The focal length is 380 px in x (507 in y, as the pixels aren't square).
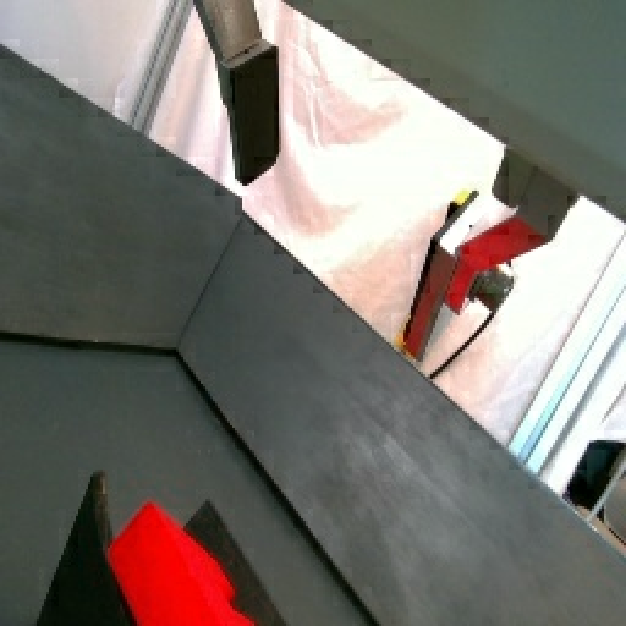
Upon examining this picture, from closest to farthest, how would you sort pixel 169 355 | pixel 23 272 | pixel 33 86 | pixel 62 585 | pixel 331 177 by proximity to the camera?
pixel 62 585 < pixel 23 272 < pixel 33 86 < pixel 169 355 < pixel 331 177

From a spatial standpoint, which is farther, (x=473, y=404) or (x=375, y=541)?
(x=473, y=404)

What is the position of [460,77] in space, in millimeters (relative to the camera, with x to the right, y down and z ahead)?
(28, -33, 69)

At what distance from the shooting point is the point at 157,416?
0.38 m

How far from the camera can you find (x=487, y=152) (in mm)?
567

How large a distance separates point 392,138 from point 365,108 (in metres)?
0.07

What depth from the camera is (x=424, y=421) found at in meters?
0.43

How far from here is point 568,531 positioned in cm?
36.8

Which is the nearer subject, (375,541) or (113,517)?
(113,517)

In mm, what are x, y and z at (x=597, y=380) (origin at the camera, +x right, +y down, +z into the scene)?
(333, 55, 432)

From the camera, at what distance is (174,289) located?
0.49m

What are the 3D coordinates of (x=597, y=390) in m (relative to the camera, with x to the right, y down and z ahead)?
(0.332, 0.063, 0.430)

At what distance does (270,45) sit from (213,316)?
393mm

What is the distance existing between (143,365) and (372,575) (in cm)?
29.5

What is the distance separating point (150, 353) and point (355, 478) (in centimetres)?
26.4

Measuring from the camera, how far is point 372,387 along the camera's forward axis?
17.88 inches

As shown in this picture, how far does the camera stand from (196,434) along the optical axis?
39.9 centimetres

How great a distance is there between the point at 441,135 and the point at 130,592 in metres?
0.61

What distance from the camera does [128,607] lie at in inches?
6.22

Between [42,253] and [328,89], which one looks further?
[328,89]

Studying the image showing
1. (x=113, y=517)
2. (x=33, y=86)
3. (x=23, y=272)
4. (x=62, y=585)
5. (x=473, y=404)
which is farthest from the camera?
(x=473, y=404)

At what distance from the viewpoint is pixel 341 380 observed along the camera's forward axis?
458mm

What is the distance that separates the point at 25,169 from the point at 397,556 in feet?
1.46
